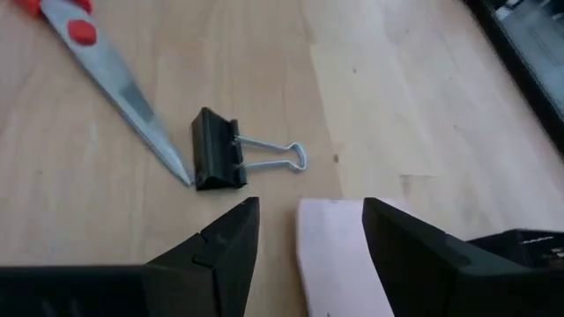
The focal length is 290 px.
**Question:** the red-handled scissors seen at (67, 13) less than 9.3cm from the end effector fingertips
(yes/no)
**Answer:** No

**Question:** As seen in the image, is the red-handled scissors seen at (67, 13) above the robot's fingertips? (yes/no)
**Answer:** Yes

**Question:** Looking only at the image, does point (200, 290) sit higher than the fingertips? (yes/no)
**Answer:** No

